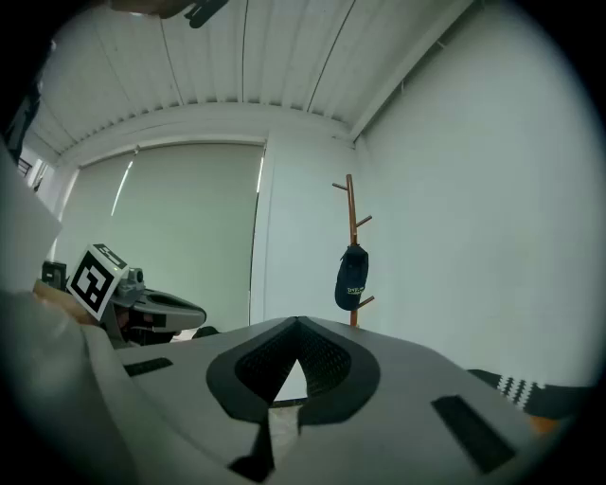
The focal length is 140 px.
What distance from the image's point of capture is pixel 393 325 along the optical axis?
0.88 m

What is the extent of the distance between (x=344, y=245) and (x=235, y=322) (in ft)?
3.44

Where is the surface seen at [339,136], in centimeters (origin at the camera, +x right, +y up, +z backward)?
(40.0, 117.8, -134.7)

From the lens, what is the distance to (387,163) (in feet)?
3.33

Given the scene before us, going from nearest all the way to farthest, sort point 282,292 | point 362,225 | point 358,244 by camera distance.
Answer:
point 358,244, point 282,292, point 362,225

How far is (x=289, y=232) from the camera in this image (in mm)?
1076

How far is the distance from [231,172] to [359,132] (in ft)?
4.55

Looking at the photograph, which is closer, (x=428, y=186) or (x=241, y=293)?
(x=428, y=186)

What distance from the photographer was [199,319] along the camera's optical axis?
0.551 ft

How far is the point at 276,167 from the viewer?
1.15m

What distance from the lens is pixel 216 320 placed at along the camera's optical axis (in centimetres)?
92.7

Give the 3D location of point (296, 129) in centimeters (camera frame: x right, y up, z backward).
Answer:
(-6.7, 119.3, -126.6)

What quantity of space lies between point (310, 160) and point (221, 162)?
2.778 ft

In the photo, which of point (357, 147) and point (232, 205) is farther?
point (357, 147)

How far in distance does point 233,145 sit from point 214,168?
32.3 centimetres

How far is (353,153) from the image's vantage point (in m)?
1.32

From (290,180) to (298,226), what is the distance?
415 millimetres

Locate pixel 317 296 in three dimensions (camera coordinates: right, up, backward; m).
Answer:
(0.108, -0.397, -1.038)

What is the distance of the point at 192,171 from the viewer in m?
1.08

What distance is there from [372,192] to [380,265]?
64.6 centimetres

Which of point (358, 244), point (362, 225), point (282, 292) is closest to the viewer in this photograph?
point (358, 244)

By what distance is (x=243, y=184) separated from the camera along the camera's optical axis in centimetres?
115.3

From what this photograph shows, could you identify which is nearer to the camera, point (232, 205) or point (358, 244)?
point (358, 244)
